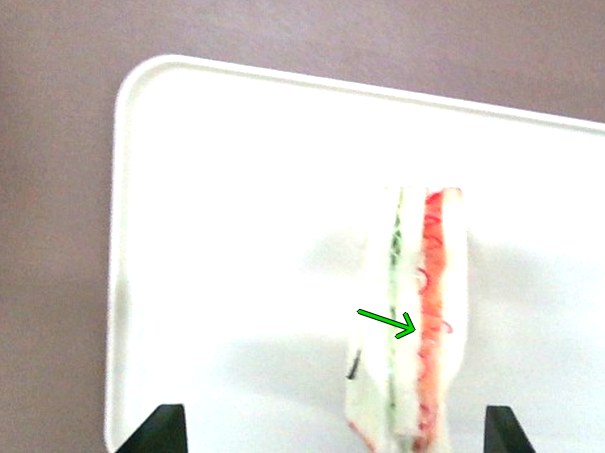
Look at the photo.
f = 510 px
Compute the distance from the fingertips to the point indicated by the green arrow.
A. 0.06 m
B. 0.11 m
B.

